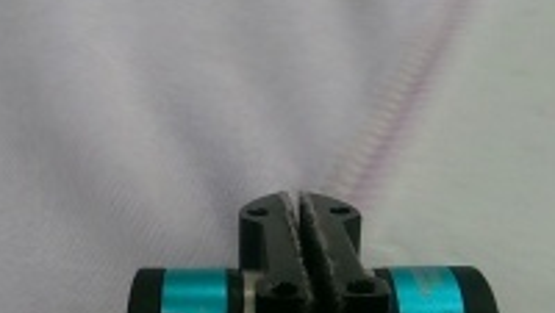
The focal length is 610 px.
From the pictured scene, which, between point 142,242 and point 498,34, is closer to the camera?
point 142,242

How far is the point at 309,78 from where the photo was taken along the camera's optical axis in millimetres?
146

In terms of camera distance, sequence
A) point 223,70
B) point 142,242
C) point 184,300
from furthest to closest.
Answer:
point 223,70, point 142,242, point 184,300

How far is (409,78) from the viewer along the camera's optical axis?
0.148 metres

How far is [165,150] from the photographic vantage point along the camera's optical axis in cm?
13.1

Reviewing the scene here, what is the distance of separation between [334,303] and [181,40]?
0.304 ft

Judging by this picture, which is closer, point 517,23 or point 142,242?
point 142,242

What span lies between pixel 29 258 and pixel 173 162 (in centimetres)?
3.6

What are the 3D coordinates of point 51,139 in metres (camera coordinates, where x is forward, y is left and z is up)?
(0.131, 0.050, 0.004)

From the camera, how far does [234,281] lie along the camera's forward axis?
83 mm

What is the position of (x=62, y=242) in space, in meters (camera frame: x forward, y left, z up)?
(0.117, 0.043, -0.017)

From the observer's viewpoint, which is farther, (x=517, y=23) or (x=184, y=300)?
(x=517, y=23)

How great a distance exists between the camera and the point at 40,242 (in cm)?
11.6

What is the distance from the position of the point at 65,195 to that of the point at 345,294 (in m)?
0.071

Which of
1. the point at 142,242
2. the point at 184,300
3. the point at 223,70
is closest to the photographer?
the point at 184,300

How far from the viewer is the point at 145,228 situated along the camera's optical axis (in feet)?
0.393

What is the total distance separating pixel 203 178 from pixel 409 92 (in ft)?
0.175

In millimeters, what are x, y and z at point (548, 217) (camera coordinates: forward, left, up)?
(129, -56, -13)

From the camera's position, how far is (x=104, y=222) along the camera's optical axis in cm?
12.0

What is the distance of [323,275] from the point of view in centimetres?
8.5

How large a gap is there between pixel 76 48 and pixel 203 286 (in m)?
0.088

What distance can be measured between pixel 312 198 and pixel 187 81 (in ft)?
0.164

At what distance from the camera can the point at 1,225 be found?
118 mm
